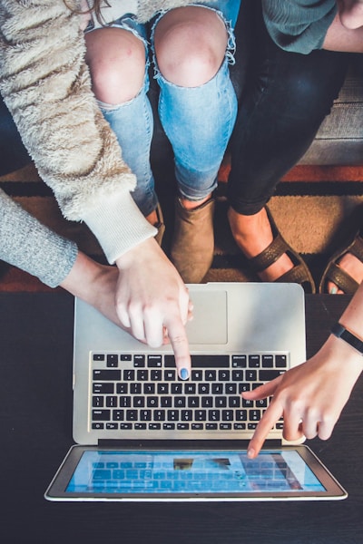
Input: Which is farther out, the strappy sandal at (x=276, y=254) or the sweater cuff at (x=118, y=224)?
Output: strappy sandal
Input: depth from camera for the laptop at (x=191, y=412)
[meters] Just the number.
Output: 1.066
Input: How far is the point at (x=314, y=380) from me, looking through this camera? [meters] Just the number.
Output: 0.994
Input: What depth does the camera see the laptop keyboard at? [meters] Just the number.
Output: 1.070
